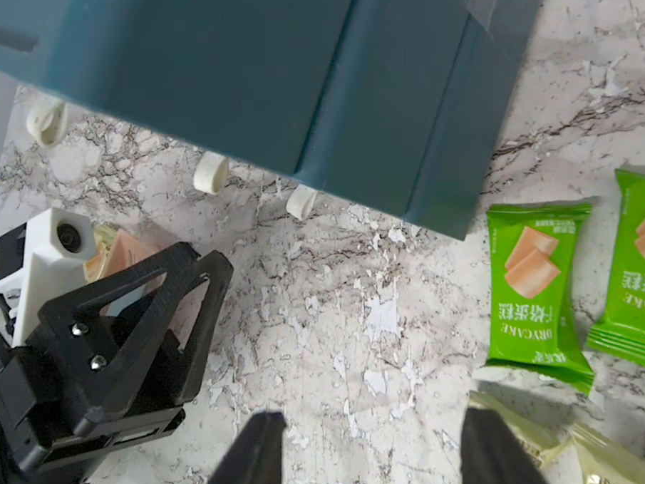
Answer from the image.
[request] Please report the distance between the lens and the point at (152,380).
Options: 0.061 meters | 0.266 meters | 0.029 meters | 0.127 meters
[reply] 0.266 meters
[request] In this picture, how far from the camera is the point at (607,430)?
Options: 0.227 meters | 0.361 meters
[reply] 0.227 meters
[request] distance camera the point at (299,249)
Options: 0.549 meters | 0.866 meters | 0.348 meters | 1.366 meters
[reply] 0.348 meters
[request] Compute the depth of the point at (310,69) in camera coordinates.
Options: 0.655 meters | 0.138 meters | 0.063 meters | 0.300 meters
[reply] 0.138 meters
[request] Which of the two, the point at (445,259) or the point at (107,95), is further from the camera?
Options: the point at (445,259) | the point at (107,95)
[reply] the point at (445,259)
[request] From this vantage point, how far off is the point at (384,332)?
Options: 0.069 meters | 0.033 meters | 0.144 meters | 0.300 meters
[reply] 0.300 meters
